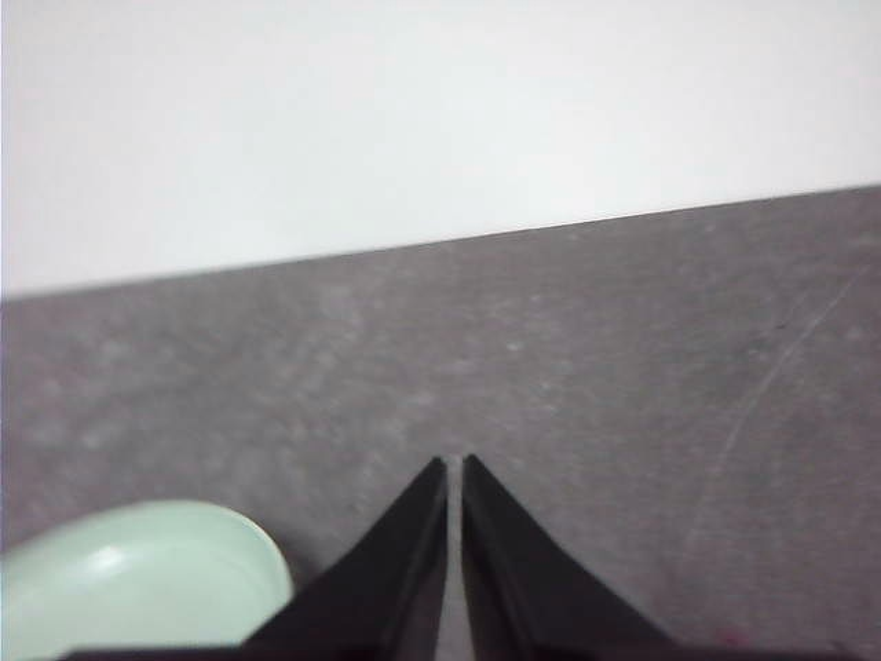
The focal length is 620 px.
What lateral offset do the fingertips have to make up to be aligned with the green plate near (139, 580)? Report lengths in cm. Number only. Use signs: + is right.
-16.4

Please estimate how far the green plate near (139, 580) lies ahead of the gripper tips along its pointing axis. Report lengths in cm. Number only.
15.3

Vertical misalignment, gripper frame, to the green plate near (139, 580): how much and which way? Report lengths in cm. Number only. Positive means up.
-16.9

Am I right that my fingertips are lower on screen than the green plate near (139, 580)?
no

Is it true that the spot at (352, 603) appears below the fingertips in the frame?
yes

